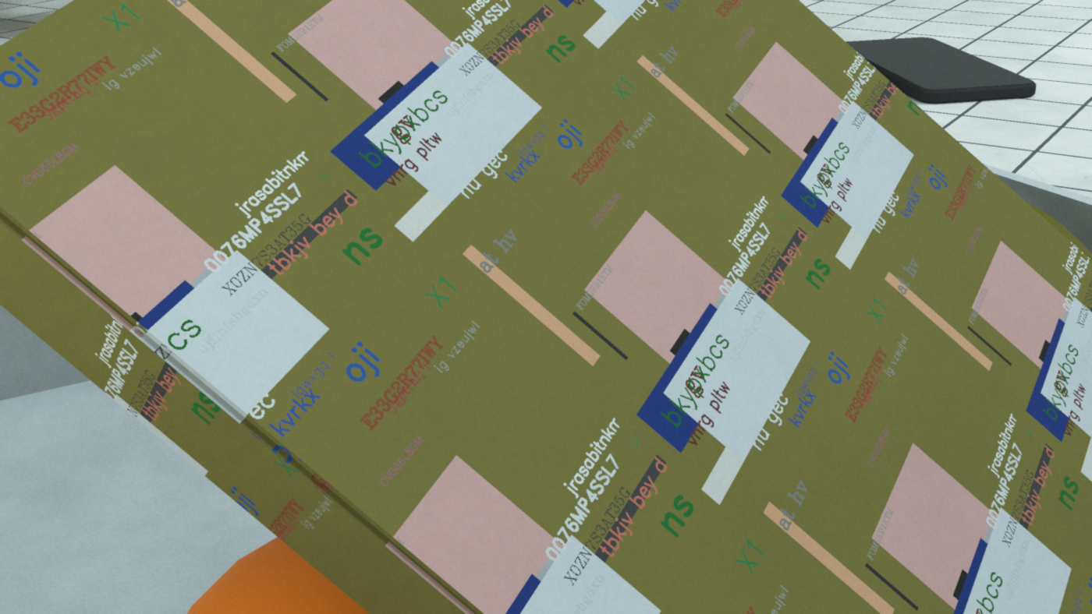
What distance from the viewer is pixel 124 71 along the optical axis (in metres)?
0.156

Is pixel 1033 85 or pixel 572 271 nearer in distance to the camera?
pixel 572 271

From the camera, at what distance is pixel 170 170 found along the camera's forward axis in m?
0.152

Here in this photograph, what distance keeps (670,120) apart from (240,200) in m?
0.074

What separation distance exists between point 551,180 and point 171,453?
0.211 meters

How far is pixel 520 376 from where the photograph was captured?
0.161 metres

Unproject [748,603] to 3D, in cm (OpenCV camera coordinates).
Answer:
(2.6, 3.8, 16.1)

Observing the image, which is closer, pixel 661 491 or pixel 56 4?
pixel 661 491

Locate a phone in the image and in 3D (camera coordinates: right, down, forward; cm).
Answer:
[941, 72], at (23.6, -14.1, 74.2)

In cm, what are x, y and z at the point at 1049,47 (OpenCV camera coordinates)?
(33.9, -17.5, 83.6)

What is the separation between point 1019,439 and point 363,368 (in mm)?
111

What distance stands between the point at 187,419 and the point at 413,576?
0.107ft

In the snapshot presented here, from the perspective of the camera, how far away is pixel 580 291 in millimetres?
173

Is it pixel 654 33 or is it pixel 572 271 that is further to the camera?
pixel 654 33

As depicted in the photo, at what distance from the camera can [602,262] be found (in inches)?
6.97

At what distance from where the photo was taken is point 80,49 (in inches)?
6.08

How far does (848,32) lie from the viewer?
903mm

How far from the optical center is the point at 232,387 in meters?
0.142
